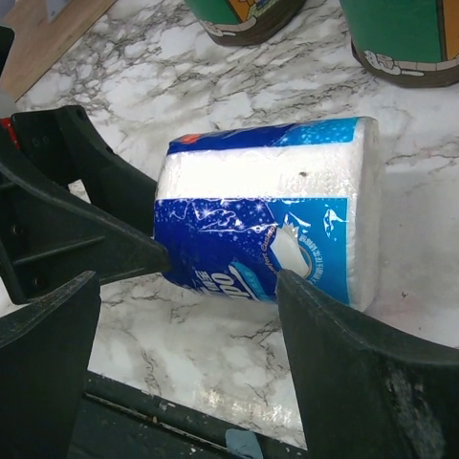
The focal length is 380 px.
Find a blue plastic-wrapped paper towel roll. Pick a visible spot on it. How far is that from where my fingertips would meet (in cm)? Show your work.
Where the fingertips would meet: pixel (187, 281), depth ≈ 14.9 cm
Blue plastic-wrapped paper towel roll: pixel (255, 203), depth ≈ 17.8 cm
Forward = object depth - fingertip depth = 17.8 - 14.9 = 2.9 cm
Right of the fingertips ≈ 3.1 cm
Down from the fingertips ≈ -3.3 cm
Straight-line distance = sqrt(forward^2 + right^2 + down^2) = sqrt(2.9^2 + 3.1^2 + (-3.3)^2) = 5.4 cm
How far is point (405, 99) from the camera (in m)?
0.259
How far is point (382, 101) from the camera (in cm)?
26.8
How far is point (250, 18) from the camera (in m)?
0.317
